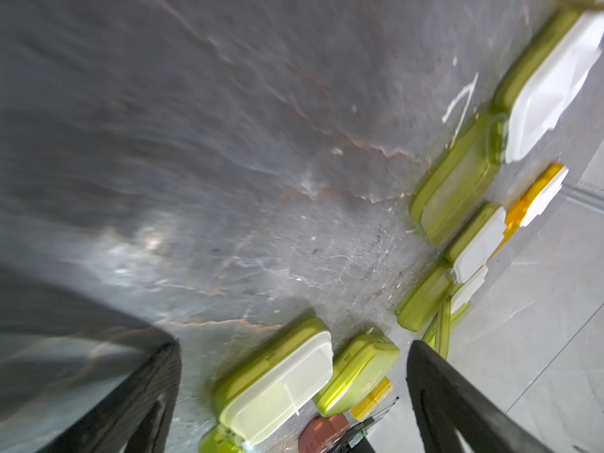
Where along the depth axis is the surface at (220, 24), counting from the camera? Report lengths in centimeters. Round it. 5
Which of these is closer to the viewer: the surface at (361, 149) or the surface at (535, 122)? surface at (361, 149)
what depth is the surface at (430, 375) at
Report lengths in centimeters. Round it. 8
